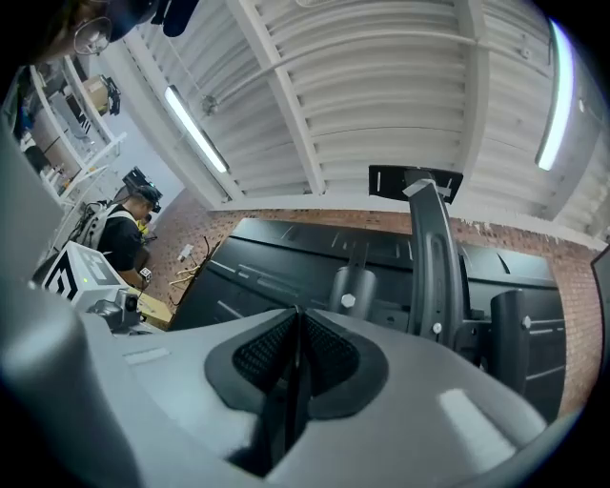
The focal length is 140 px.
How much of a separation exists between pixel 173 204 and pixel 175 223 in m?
1.301

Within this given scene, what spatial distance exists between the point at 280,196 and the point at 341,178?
0.823 metres

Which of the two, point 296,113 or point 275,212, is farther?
point 275,212

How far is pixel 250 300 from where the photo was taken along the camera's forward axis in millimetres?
221

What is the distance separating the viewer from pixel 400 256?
0.284 metres

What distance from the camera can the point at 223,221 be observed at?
202.1cm

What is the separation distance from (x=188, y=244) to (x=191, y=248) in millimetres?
219

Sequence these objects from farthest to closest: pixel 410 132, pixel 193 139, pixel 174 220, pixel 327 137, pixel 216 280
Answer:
pixel 174 220 > pixel 193 139 > pixel 327 137 > pixel 410 132 > pixel 216 280

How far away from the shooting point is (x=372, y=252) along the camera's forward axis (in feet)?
1.027

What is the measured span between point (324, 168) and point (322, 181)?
15.8 cm

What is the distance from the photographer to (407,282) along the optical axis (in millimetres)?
244

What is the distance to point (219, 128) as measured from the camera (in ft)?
4.617

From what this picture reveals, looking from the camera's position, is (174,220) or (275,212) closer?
(275,212)

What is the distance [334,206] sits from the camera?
1.450 metres

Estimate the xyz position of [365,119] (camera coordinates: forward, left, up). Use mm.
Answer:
(982, -530, 1063)

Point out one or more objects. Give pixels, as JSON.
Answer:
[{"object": "person", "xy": [125, 229]}]

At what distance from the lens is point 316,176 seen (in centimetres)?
150.8

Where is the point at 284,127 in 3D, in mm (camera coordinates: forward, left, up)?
(1261, 205, 1185)
